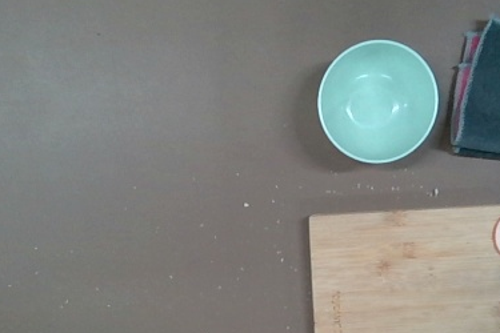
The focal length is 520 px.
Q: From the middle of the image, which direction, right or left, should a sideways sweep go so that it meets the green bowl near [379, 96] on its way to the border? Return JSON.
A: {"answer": "right"}
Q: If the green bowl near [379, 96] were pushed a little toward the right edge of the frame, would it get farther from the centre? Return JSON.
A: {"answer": "yes"}
